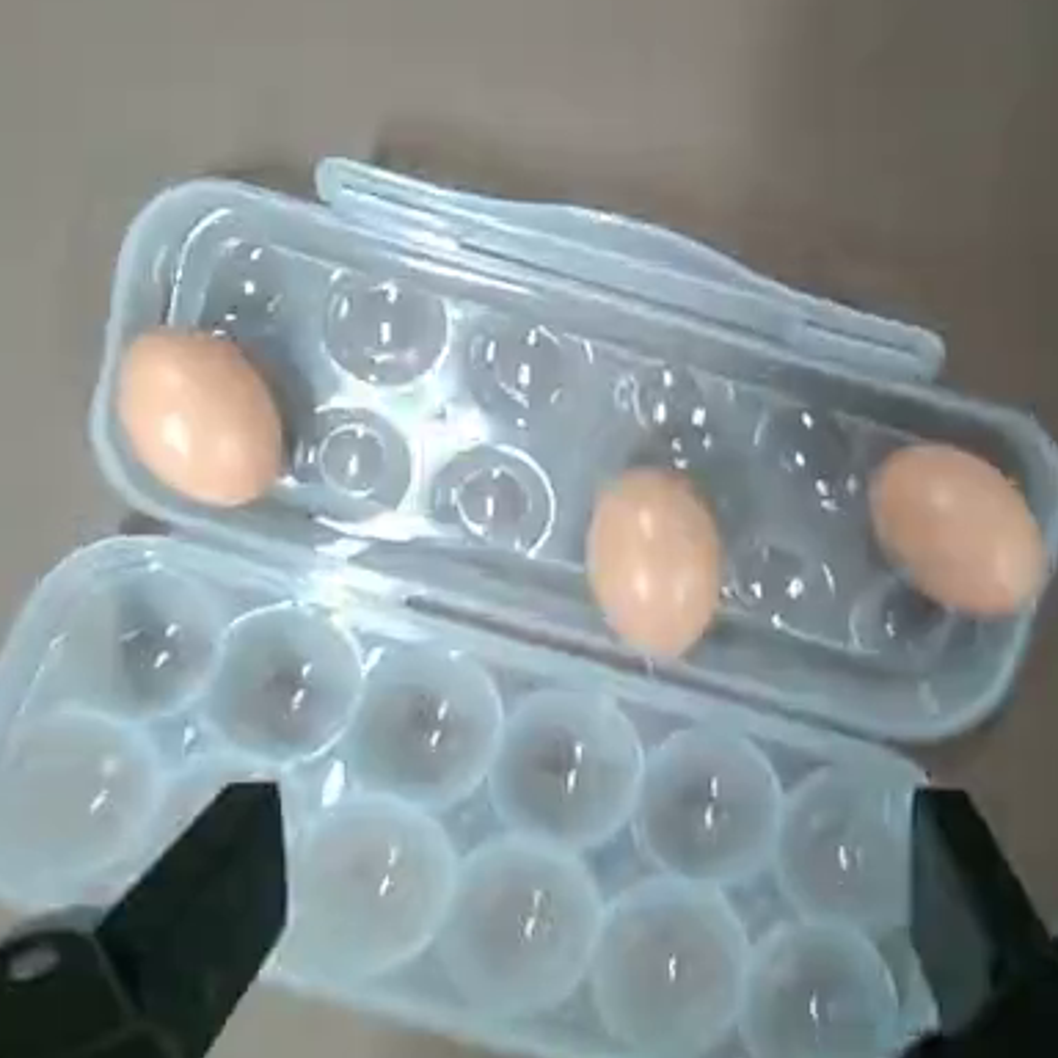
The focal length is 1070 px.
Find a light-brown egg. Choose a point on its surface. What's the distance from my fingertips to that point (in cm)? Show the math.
Where the fingertips would meet: at (603, 803), depth: about 15.6 cm
Light-brown egg: at (651, 530), depth: about 32.0 cm
Ahead = object depth - fingertip depth = 32.0 - 15.6 = 16.4 cm
Right of the fingertips: about 0.6 cm
Down from the fingertips: about -2.8 cm
Straight-line distance = sqrt(ahead^2 + right^2 + down^2) = sqrt(16.4^2 + 0.6^2 + (-2.8)^2) = 16.6 cm
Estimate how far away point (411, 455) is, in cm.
35.1
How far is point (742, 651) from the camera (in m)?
0.357
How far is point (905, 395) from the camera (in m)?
0.336
